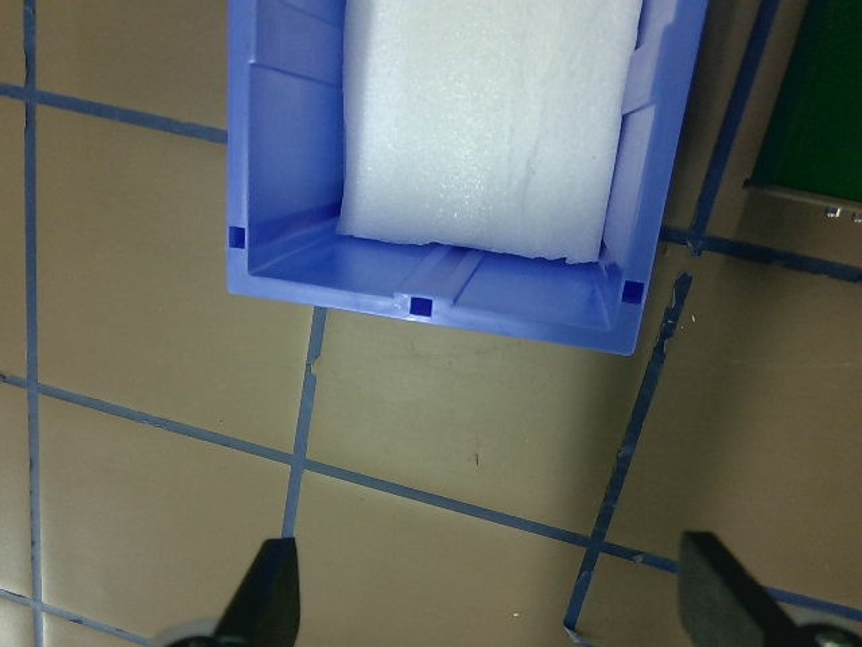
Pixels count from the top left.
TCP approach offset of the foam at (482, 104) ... 227 mm
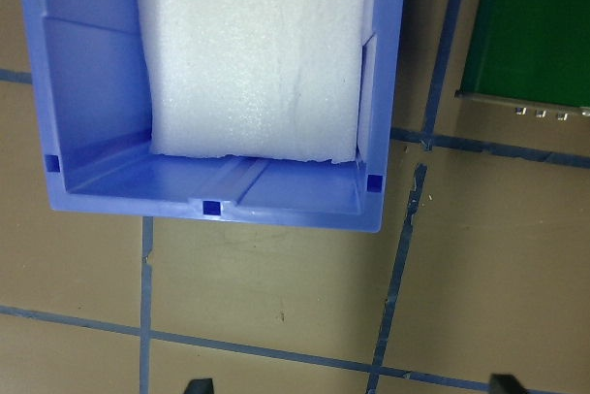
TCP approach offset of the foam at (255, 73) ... 200 mm
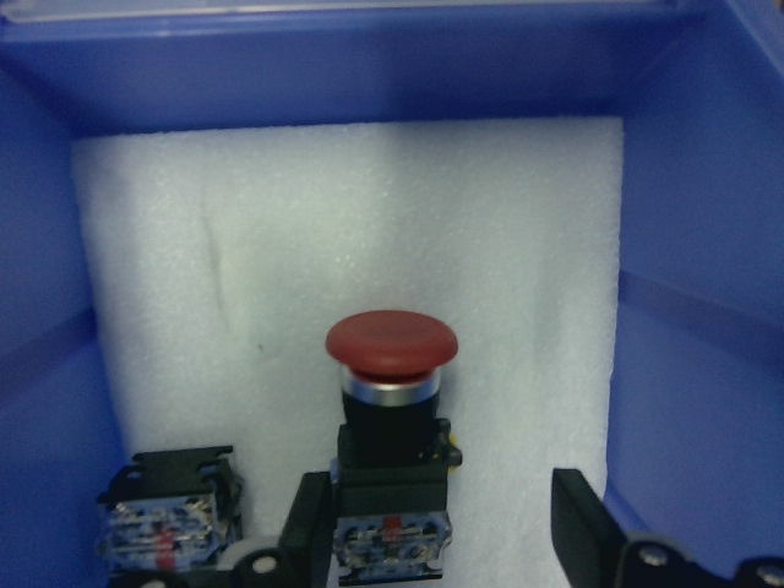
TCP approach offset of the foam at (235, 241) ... 31 mm
